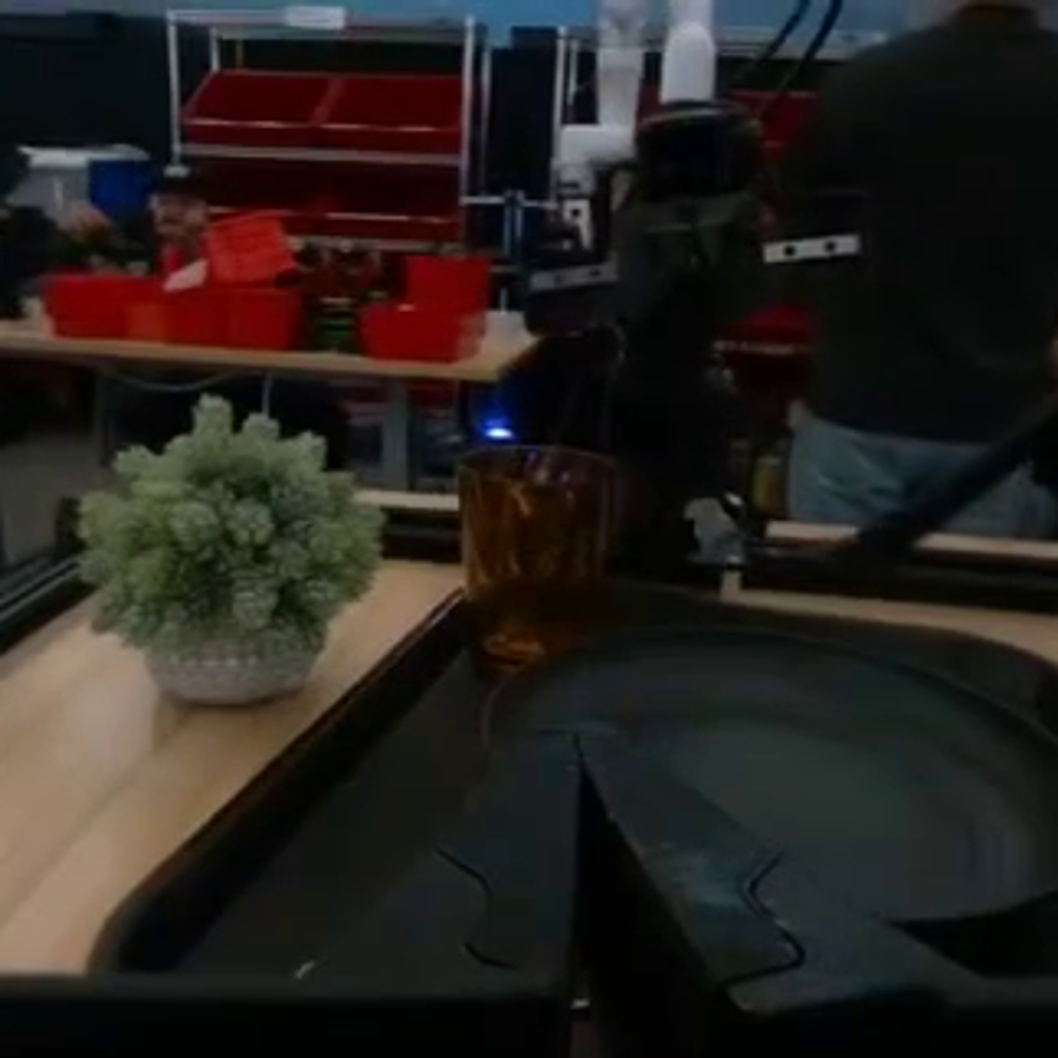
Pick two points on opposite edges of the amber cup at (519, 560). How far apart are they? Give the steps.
True span ≈ 7.9 cm
Edge pixels: (463, 560), (604, 560)
Apparent span = 604 − 463 = 141 px
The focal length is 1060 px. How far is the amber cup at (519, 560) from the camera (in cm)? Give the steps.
Depth = focal length × true span ÷ apparent span = 1060 × 7.9 ÷ 141 = 59.4 cm
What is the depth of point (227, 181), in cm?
358.8
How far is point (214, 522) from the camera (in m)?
0.478
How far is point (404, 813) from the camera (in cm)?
44.4
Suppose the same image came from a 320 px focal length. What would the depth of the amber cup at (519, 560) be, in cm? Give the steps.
Depth = focal length × true span ÷ apparent span = 320 × 7.9 ÷ 141 = 17.9 cm
